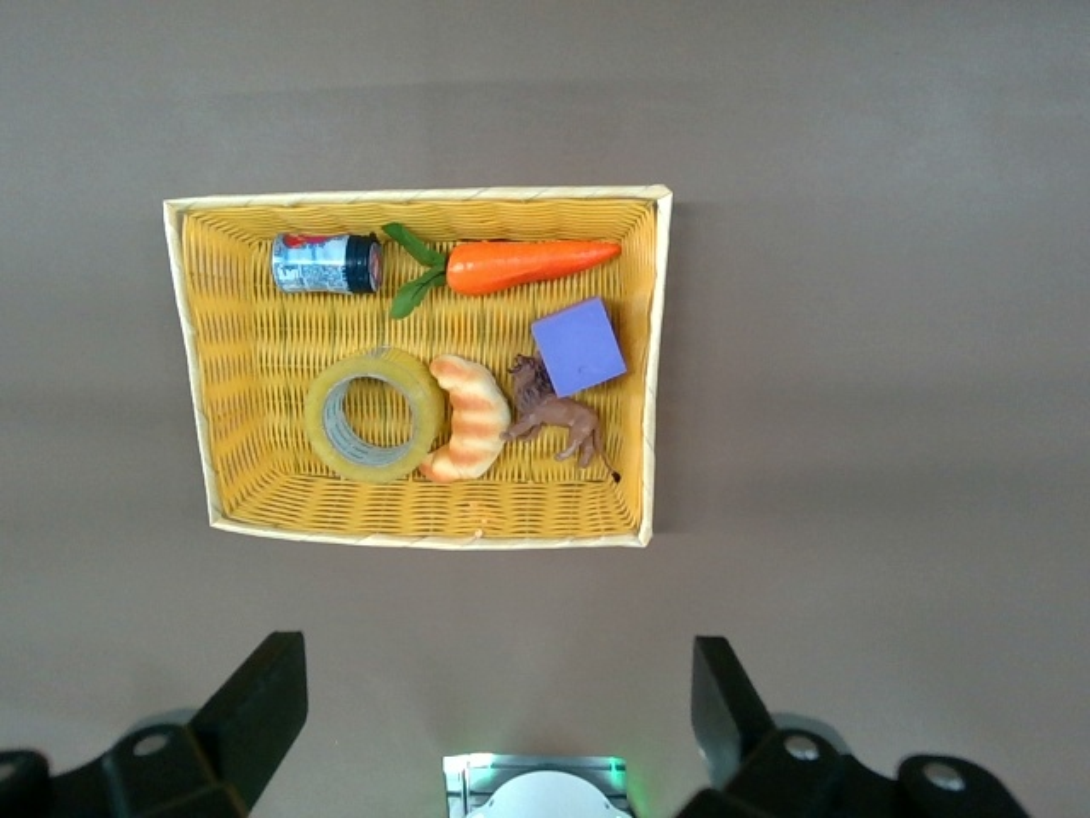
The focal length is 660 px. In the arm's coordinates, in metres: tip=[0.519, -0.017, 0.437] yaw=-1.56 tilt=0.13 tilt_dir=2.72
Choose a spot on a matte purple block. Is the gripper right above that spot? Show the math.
Matte purple block: pixel (576, 341)
Where the gripper would land: (556, 376)
Gap right in the image ≈ 0.016 m
Gap up in the image ≈ 0.028 m
Image right, in the arm's axes = (cos(yaw), sin(yaw)) = (cos(-1.56), sin(-1.56)) = (0.011, -1.000)
Image up, in the arm's axes = (-sin(yaw), cos(yaw)) = (1.000, 0.011)
Move = gap right × image right + gap up × image up = 0.016 × (0.011, -1.000) + 0.028 × (1.000, 0.011) = (0.028, -0.016) m
Target = tip + move = (0.519, -0.017) + (0.028, -0.016) = (0.547, -0.033) m
Length of the move = √(0.028² + (-0.016)²) = 0.032 m
Lined up (within 0.02 m)? 0.032 ≥ 0.02, so no
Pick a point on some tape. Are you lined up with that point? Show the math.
Tape: pixel (361, 460)
Where the gripper would land: (556, 376)
Gap right in the image ≈ -0.172 m
Gap up in the image ≈ -0.077 m
Image right, in the arm's axes = (cos(yaw), sin(yaw)) = (cos(-1.56), sin(-1.56)) = (0.011, -1.000)
Image up, in the arm's axes = (-sin(yaw), cos(yaw)) = (1.000, 0.011)
Move = gap right × image right + gap up × image up = -0.172 × (0.011, -1.000) + (-0.077) × (1.000, 0.011) = (-0.079, 0.171) m
Target = tip + move = (0.519, -0.017) + (-0.079, 0.171) = (0.440, 0.154) m
Length of the move = √((-0.079)² + 0.171²) = 0.188 m
Lined up (within 0.02 m)? 0.188 ≥ 0.02, so no
